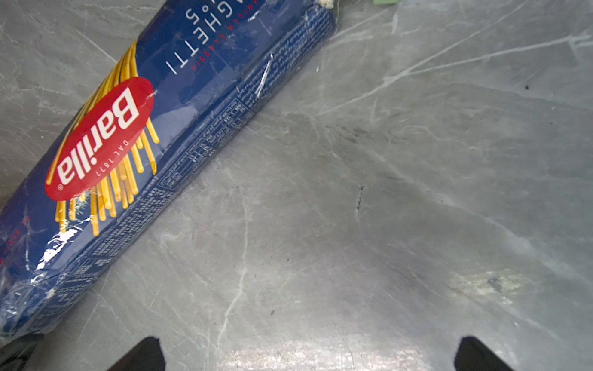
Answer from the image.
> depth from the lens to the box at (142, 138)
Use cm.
16.1 centimetres.
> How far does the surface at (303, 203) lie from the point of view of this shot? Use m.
0.173 metres.
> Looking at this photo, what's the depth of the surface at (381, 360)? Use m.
0.157 metres.
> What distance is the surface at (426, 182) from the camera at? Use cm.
15.3 centimetres.
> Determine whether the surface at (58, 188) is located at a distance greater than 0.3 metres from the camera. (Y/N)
N.
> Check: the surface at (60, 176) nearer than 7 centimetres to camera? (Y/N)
N.
